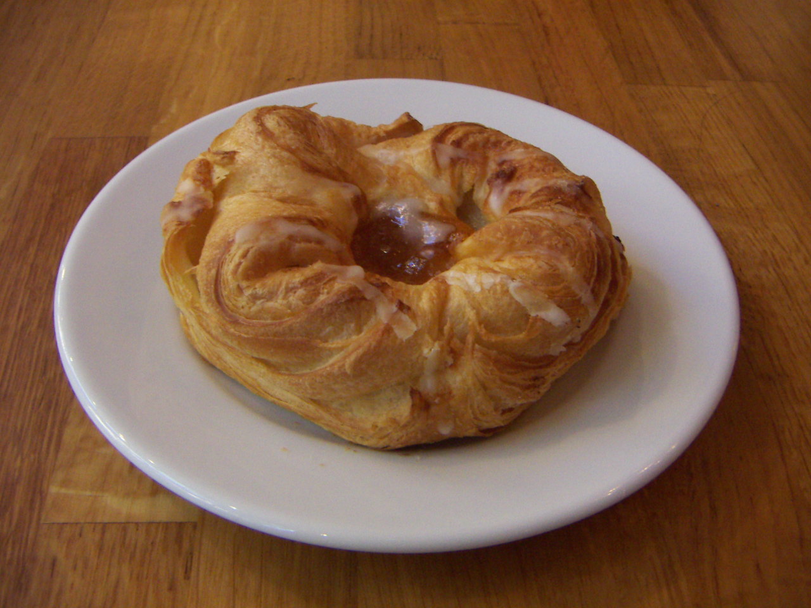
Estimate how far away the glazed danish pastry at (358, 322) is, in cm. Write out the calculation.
Opposite edges: (163, 277), (631, 277)
True span ≈ 12.4 cm
Apparent span = 631 - 163 = 468 px
Focal length ≈ 840 px
Depth = focal length * true span / apparent span = 840 * 12.4 / 468 = 22.3 cm
